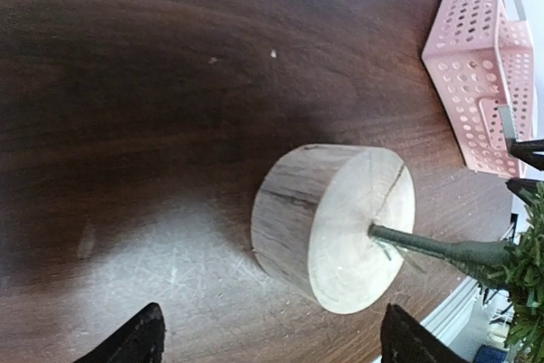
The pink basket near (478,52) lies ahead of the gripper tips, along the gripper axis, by 0.17m.
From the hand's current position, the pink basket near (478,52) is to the right.
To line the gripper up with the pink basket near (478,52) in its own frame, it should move 0.18m to the right and 0.09m up.
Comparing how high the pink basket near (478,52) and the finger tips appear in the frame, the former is higher.
